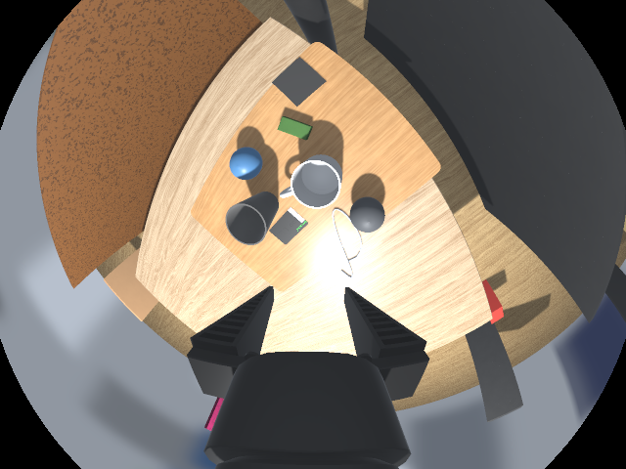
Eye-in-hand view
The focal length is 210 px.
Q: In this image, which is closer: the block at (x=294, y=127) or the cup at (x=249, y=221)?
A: It's the block.
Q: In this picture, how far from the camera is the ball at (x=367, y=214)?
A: Somewhere near 35.1 cm.
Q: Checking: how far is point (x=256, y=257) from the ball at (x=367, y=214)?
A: Somewhere around 31.9 cm.
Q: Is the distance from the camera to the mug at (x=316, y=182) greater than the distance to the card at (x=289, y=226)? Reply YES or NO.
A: NO.
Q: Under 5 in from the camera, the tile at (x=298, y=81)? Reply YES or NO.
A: NO.
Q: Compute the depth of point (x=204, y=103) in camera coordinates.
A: Estimated at 34.9 cm.
